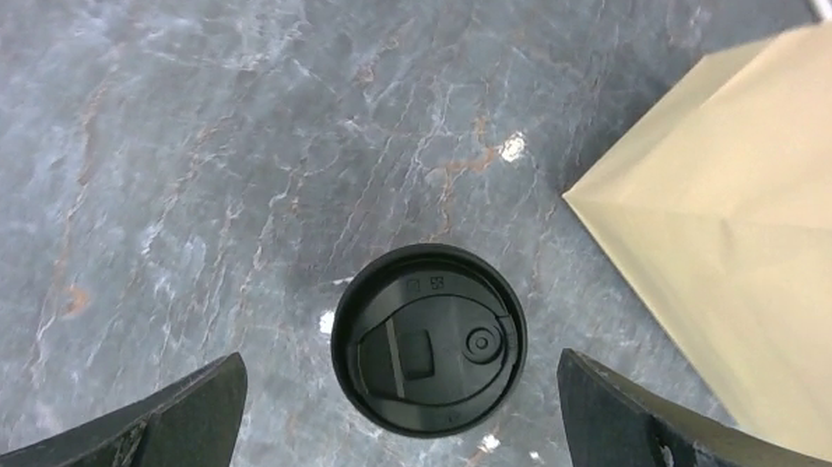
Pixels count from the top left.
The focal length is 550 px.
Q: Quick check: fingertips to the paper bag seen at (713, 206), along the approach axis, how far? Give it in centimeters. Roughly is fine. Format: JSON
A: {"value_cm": 7}
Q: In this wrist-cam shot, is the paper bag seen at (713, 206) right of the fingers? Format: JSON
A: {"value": true}
